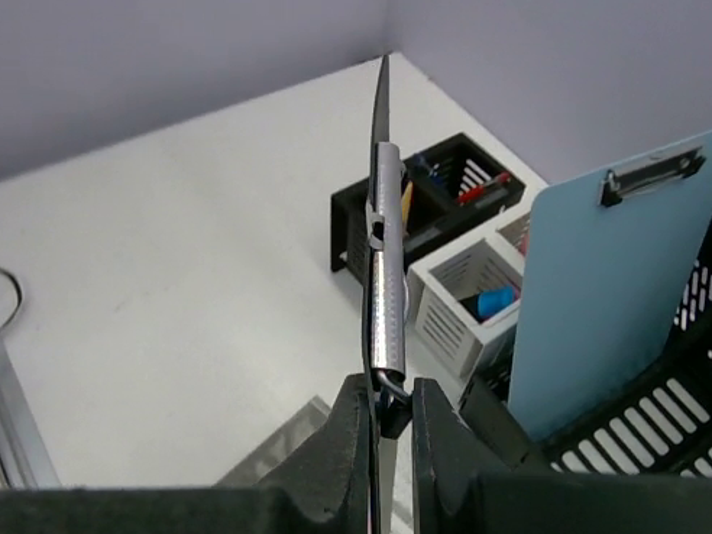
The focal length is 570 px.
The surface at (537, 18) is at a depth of 708 millimetres.
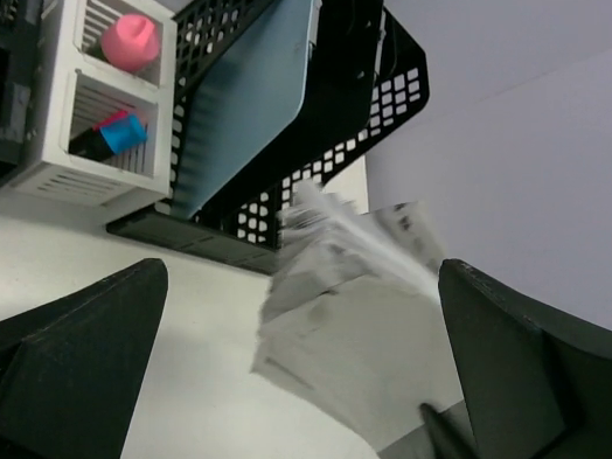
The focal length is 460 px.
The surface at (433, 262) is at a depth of 246 millimetres.
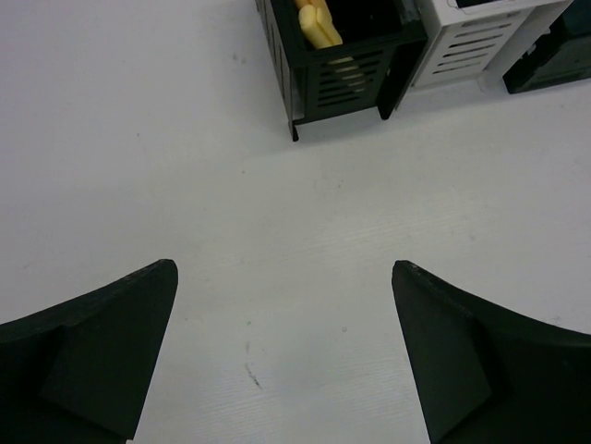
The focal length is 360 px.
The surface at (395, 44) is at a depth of 262 millimetres.
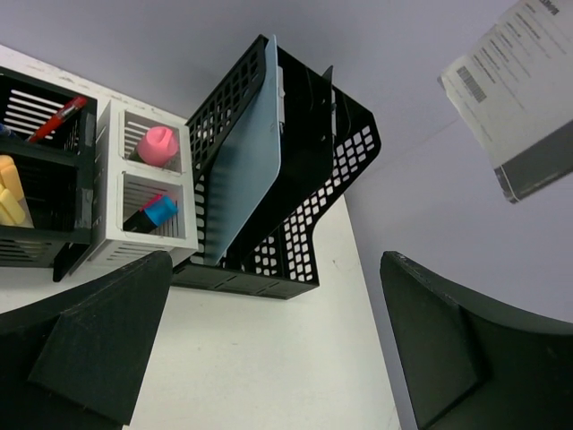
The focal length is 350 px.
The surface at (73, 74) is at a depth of 554 millimetres.
